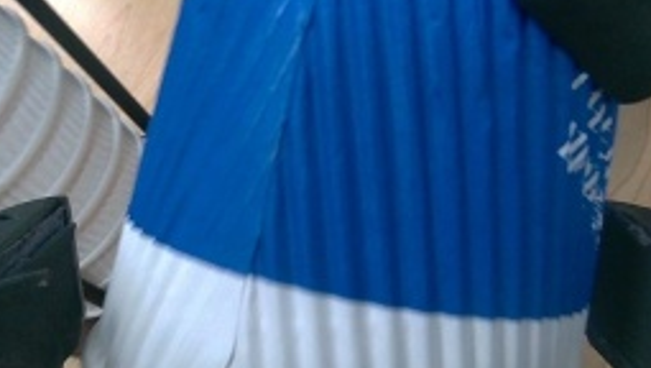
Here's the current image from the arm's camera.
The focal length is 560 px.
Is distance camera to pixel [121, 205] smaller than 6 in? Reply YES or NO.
NO

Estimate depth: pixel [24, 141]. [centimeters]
Maybe 16.1 cm.

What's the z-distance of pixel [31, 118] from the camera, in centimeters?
Maybe 16.2 cm.

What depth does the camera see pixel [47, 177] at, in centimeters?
About 16.9 cm.

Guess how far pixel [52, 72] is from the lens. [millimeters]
I'd say 173 mm.

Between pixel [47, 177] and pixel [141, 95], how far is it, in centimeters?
Looks like 14.5 cm.

